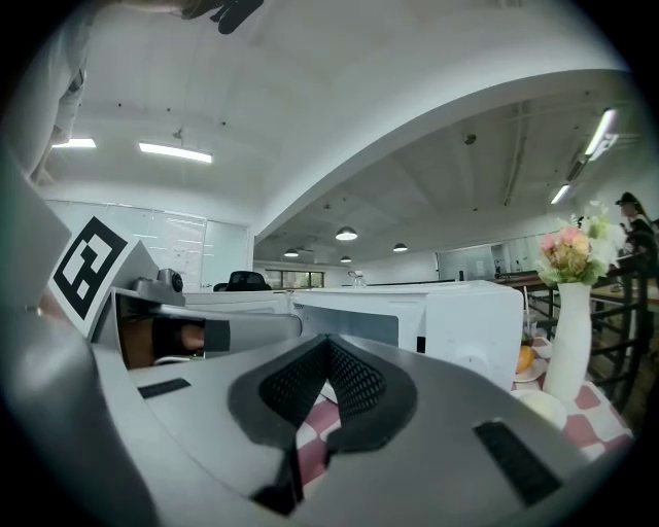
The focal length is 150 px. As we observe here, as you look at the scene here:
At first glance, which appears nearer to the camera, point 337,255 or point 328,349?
point 328,349

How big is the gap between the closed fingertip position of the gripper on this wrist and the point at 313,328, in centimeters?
37.7

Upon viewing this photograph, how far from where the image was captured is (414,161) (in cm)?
230.8

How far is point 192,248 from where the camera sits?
2.43m

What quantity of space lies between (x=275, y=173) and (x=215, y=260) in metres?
2.10

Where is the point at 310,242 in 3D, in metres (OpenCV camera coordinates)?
(-0.748, -0.677, 5.622)

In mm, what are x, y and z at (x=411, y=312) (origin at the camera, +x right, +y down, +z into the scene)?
(105, 67, 185)

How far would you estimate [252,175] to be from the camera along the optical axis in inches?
121.75

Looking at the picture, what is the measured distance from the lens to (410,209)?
12.416 ft

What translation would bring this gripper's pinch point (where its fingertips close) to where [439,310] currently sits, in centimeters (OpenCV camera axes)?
(11.7, -0.3, 3.0)

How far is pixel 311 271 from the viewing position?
5.75 meters

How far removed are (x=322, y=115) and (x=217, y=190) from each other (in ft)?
8.47

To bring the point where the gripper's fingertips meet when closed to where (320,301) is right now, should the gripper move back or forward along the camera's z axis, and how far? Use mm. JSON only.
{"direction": "forward", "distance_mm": 206}

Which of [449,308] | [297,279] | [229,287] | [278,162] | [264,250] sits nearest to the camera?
[449,308]

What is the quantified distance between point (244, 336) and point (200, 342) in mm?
28

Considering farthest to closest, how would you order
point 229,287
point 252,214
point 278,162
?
1. point 252,214
2. point 278,162
3. point 229,287

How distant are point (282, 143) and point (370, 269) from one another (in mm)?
4838

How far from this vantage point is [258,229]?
314.7 cm

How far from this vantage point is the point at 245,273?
1.24 metres

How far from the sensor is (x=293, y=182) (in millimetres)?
2096

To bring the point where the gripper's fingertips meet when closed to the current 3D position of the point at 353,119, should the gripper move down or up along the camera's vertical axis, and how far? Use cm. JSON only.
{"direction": "up", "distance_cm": 149.8}

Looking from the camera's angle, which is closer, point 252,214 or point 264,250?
point 252,214

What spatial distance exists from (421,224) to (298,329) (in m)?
5.37

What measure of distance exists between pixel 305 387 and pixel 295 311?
1.076 ft

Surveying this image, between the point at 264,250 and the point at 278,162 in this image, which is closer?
the point at 278,162

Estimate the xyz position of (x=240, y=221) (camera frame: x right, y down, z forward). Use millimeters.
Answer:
(-1940, -839, 3019)

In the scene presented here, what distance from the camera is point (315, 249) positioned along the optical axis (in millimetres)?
5779
